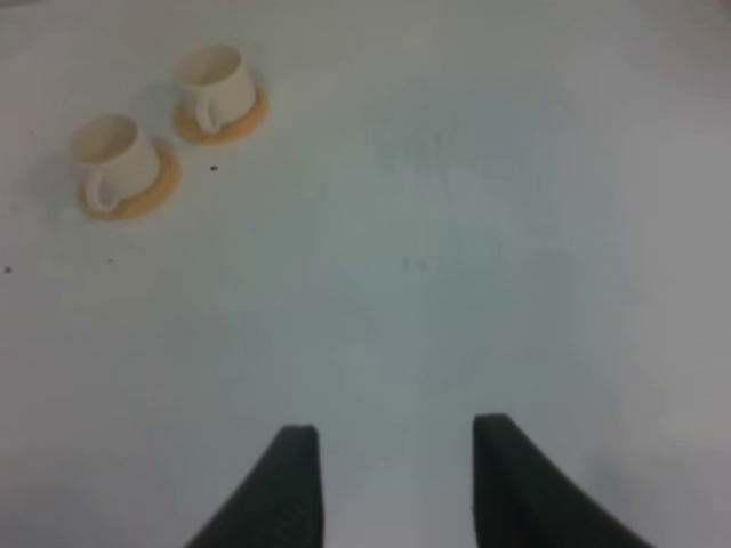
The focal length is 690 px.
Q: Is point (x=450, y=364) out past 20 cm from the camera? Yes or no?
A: yes
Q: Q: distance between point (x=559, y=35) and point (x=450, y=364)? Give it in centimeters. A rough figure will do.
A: 34
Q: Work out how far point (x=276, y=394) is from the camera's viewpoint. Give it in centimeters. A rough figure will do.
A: 41
